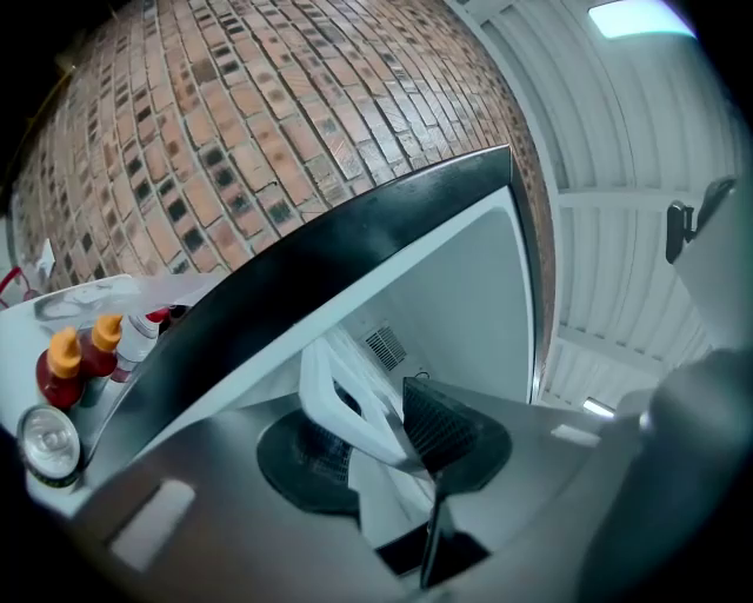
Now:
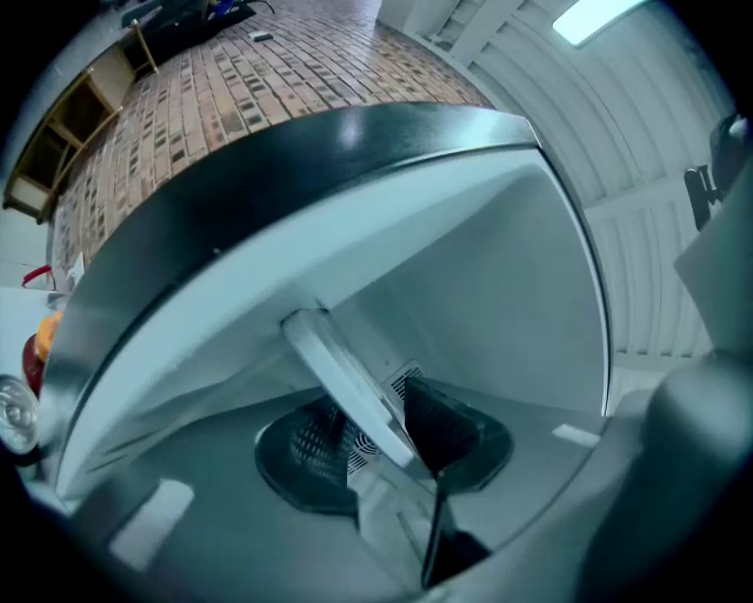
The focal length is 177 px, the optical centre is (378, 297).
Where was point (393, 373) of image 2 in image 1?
[368, 330]
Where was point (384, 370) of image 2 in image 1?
[360, 328]
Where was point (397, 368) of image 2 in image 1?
[371, 326]
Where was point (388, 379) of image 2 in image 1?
[364, 335]
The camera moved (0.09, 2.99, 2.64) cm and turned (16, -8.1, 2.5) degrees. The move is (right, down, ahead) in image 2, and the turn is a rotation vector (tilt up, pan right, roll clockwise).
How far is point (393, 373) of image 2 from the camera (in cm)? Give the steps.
In image 1: (368, 330)
Lens distortion: small
With the camera's turn undone = (368, 330) rotated by (-16, 8.1, -2.5) degrees = (396, 386)
Disparity in y = 386 - 373 = 13 px
Pixels from centre = 386 - 297 = 89 px
Depth = (focal length * move down - pixels from centre * move ahead) / disparity = (177 * 2.99 - 89 * 2.64) / 13 = (529.23 - 234.96) / 13 = 294.27 / 13 = 22.6 cm
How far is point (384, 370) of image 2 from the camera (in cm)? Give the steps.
In image 1: (360, 328)
Lens distortion: small
With the camera's turn undone = (360, 328) rotated by (-16, 8.1, -2.5) degrees = (387, 383)
Disparity in y = 383 - 370 = 13 px
Pixels from centre = 383 - 297 = 86 px
Depth = (focal length * move down - pixels from centre * move ahead) / disparity = (177 * 2.99 - 86 * 2.64) / 13 = (529.23 - 227.04) / 13 = 302.19 / 13 = 23.2 cm
